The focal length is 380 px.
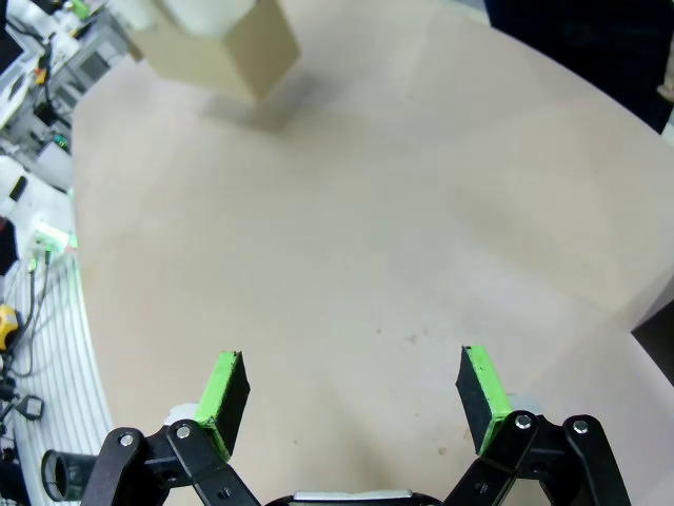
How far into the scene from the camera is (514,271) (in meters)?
0.265

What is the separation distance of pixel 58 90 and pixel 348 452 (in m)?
2.658

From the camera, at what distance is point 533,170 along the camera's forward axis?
0.292 metres

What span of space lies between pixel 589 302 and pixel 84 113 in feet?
3.011

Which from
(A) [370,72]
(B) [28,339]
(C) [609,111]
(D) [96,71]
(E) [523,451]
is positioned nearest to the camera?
(E) [523,451]

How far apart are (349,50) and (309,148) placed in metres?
0.166

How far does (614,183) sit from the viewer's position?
26.2cm

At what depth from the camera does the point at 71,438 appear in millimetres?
497

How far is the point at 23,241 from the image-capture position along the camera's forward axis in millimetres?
645

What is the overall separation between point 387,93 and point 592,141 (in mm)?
215

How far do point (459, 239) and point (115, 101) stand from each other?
2.266 ft

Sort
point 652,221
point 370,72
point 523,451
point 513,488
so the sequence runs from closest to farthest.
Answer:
point 523,451
point 513,488
point 652,221
point 370,72

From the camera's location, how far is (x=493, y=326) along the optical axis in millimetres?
255

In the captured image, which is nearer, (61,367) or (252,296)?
(252,296)

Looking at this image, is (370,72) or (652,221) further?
(370,72)

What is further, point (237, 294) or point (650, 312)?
point (237, 294)

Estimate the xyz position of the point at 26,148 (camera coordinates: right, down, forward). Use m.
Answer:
(-1.868, -0.683, 1.697)

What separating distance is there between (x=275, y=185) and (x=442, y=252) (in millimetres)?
180

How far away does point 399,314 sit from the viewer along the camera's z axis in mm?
282

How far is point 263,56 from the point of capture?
0.320 m

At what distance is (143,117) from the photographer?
540 mm

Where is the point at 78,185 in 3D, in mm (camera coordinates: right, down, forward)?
(-435, -129, 536)

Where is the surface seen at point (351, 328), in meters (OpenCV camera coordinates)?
(0.011, 0.051, 0.289)
